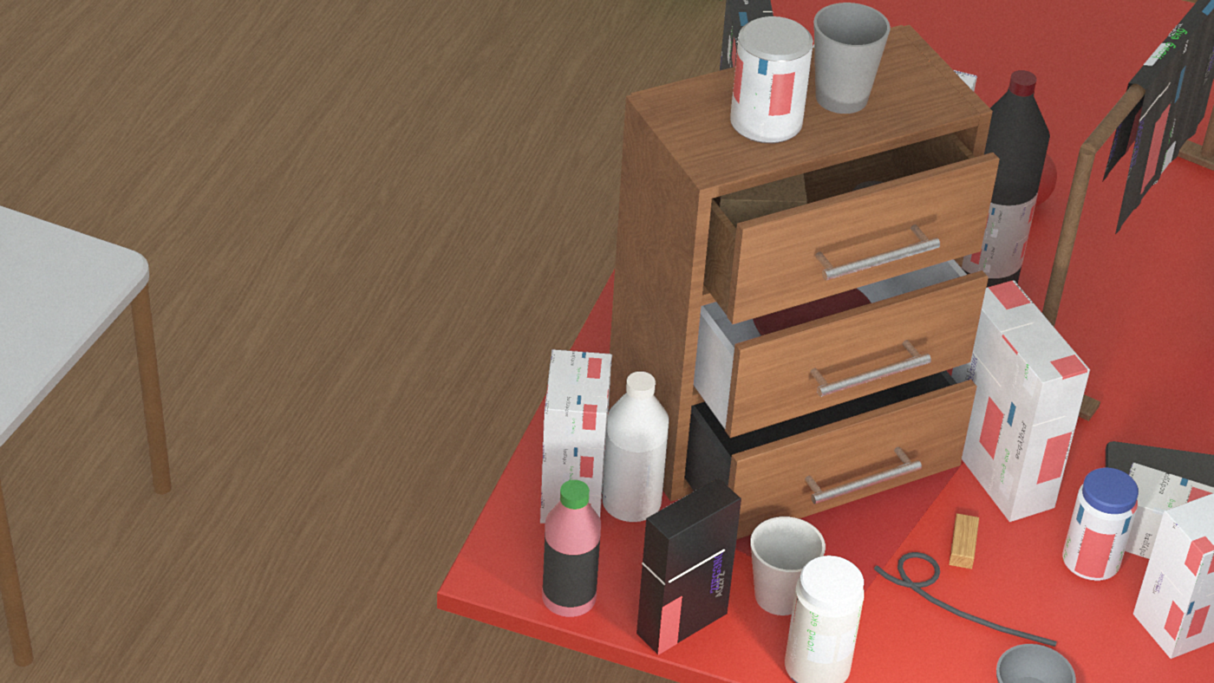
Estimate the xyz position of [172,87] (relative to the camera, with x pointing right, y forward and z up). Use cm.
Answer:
(-81.6, 440.6, 47.8)

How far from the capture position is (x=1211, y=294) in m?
2.931

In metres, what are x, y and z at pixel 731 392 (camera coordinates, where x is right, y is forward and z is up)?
(0.130, 2.440, -0.053)

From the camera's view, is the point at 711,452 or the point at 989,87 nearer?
the point at 711,452

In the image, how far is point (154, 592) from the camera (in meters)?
3.492

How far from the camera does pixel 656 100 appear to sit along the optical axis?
242.7cm

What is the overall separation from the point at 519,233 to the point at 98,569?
3.343 feet

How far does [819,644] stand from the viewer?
7.812ft

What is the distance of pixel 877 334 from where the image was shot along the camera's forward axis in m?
2.473

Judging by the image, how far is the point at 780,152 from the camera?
237.3 centimetres

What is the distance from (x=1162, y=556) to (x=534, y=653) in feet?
4.024

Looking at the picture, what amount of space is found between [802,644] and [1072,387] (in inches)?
16.18

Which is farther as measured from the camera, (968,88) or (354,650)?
(354,650)

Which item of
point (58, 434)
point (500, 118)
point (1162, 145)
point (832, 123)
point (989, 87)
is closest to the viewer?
point (832, 123)

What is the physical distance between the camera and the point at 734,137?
238.7 cm

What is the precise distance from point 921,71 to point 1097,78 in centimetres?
85.1

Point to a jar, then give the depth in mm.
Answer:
[1100, 523], 2502 mm

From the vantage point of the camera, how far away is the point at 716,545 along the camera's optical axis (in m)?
2.408
